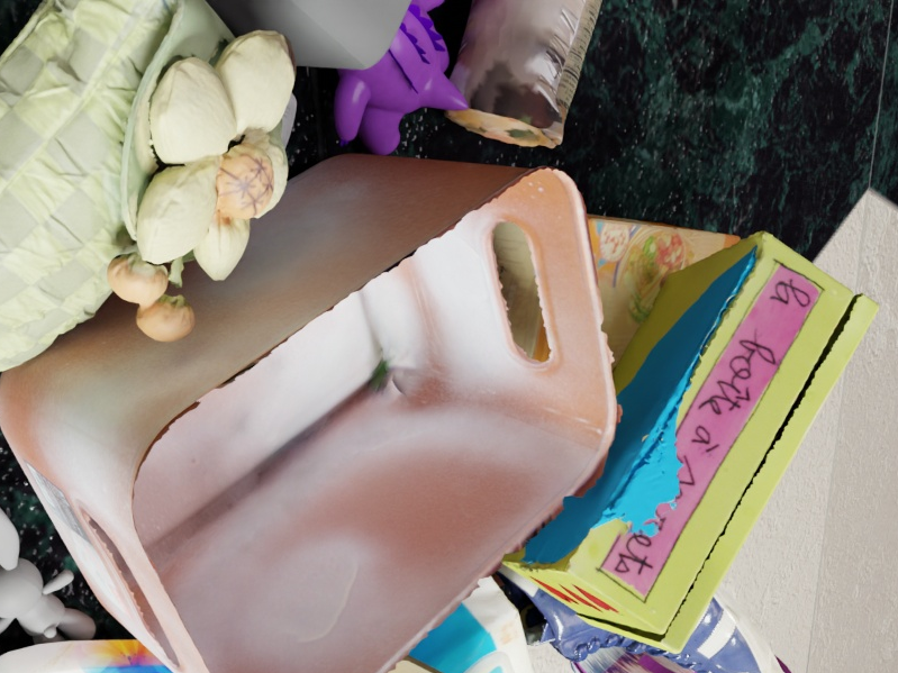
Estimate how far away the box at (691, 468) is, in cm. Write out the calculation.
Edges: (794, 251), (582, 617)
True size ≈ 24.1 cm
Size in pixels = √((794 - 582)² + (617 - 251)²) = 423 px
Focal length ≈ 1030 px
Depth = focal length × true size / size in pixels = 1030 × 24.1 / 423 = 58.7 cm
